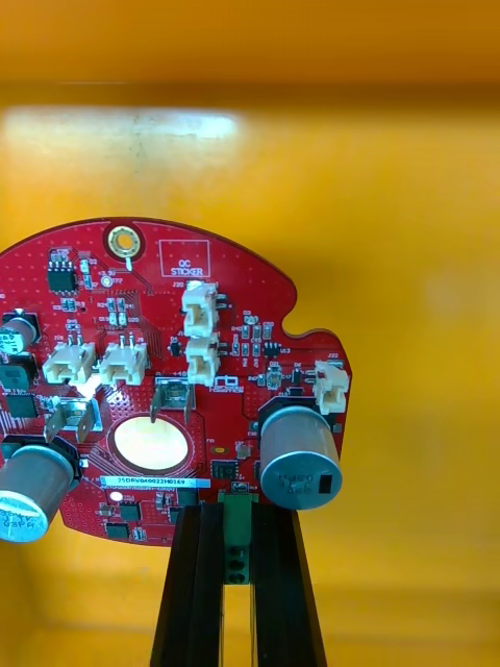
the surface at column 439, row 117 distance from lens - 13 centimeters
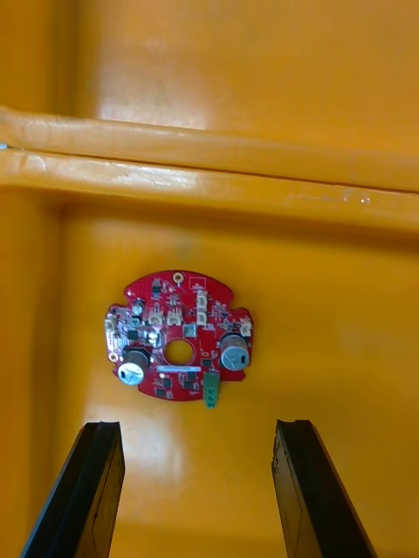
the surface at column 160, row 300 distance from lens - 21 centimeters
